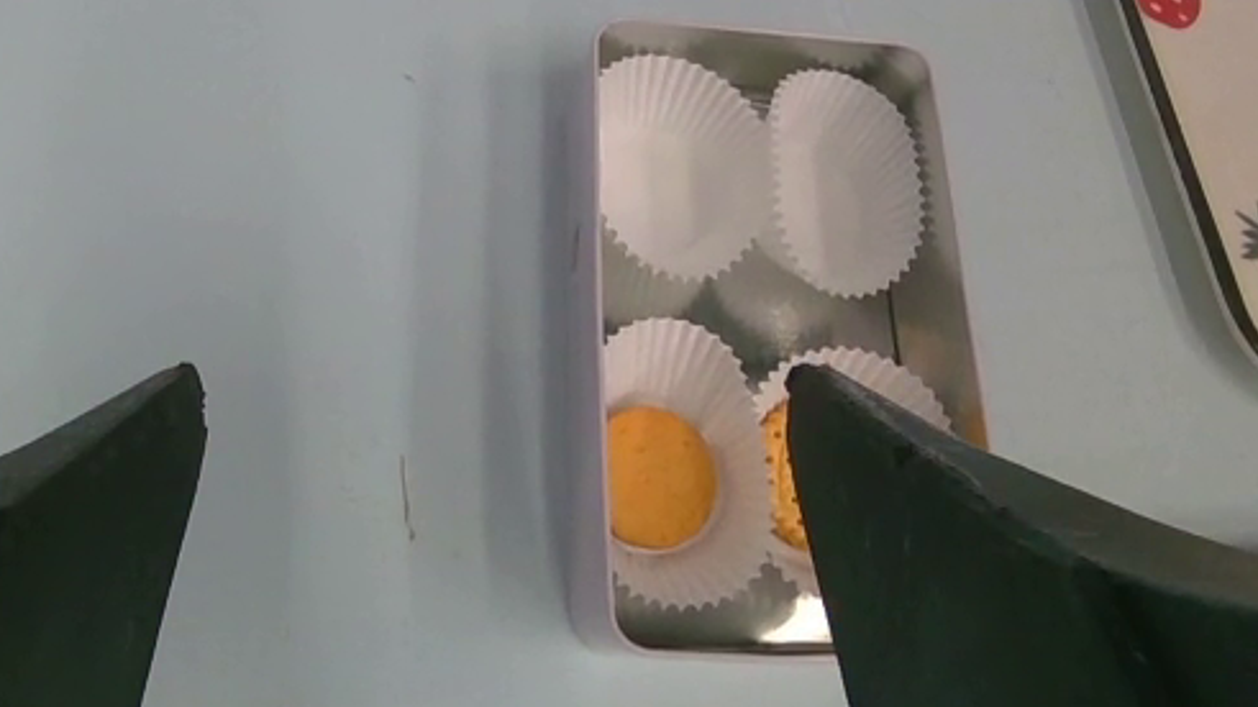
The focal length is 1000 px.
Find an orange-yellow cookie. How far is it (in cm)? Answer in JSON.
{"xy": [662, 467], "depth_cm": 30.8}
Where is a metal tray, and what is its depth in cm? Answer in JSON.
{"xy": [913, 321], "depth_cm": 31.8}
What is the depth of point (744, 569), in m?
0.286
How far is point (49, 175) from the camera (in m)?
0.324
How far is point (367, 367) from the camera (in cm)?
31.6
